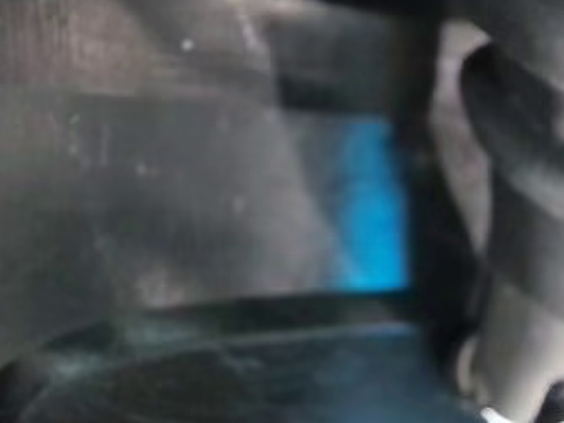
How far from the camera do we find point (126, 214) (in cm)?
10.9

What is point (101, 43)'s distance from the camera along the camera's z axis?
0.10 m

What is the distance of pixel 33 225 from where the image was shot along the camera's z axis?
0.354 feet

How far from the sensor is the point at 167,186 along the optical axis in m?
0.11

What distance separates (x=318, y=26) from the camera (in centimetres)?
10.0

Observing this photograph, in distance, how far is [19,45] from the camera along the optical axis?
100 millimetres

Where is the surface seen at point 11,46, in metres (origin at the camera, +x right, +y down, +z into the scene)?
(-0.045, -0.028, 0.100)

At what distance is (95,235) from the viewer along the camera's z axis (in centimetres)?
11.0

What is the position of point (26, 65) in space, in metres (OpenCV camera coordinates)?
(-0.043, -0.025, 0.101)

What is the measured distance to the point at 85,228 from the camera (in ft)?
0.36

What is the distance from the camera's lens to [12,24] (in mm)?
99
